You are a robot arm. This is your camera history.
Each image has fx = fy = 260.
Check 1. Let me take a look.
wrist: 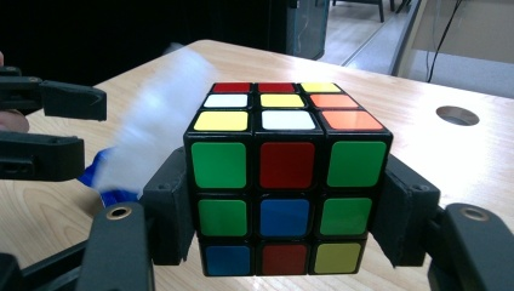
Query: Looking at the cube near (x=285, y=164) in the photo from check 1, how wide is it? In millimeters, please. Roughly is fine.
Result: 53 millimetres
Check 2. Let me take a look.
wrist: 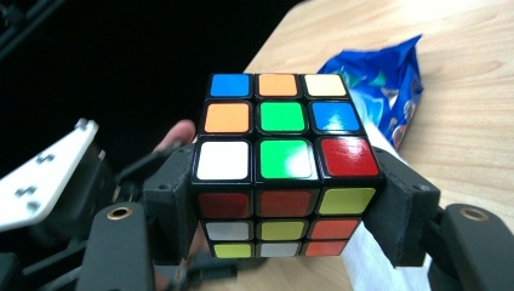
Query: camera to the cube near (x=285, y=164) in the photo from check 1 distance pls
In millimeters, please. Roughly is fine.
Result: Roughly 67 millimetres from the viewpoint.
